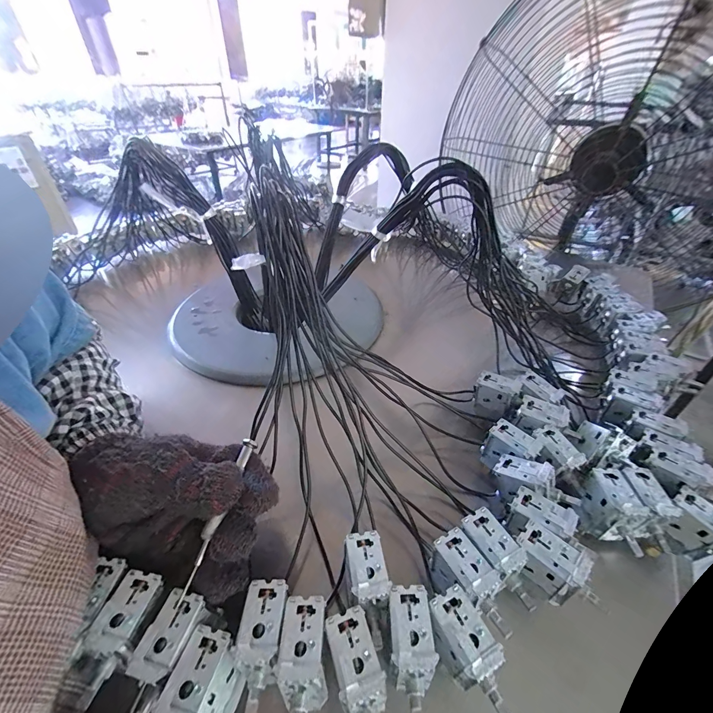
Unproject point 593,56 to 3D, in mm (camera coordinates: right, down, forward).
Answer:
(503, -636, 720)

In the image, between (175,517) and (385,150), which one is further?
(385,150)

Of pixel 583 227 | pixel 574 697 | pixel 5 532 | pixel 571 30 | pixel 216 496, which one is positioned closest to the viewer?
pixel 5 532

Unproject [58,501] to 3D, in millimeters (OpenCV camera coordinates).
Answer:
(-158, 76, 179)

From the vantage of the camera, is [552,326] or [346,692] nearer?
[346,692]

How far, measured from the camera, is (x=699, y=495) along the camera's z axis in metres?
0.254

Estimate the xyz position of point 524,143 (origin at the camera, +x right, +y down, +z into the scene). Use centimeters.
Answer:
(43.8, -55.4, 88.2)

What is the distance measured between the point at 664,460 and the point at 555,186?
834 millimetres

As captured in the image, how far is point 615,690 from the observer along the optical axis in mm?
445

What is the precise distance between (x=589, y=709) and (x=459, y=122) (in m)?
1.240

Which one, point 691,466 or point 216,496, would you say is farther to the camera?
point 691,466

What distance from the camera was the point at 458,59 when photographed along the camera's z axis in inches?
37.42

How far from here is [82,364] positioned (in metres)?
0.291

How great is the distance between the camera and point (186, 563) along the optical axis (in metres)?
0.221

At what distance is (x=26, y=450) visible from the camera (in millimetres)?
173

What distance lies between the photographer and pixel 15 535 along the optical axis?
155 millimetres

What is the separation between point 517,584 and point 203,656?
0.184 m

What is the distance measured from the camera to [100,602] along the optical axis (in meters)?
0.193

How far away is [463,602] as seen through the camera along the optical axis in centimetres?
19.2

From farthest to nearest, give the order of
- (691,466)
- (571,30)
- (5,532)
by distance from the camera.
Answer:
(571,30), (691,466), (5,532)

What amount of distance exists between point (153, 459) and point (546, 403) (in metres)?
0.315

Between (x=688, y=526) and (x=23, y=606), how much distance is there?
403 mm

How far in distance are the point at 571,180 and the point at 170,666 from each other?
110.2cm
